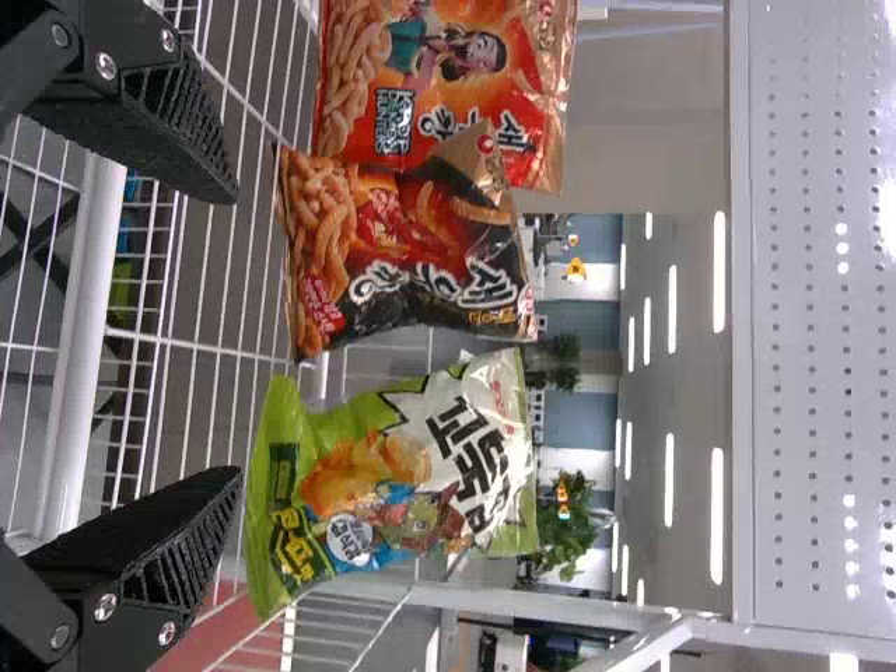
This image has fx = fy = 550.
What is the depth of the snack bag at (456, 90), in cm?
45.9
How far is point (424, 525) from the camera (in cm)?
40.1
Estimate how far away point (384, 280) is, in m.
0.41
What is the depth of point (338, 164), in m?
0.42
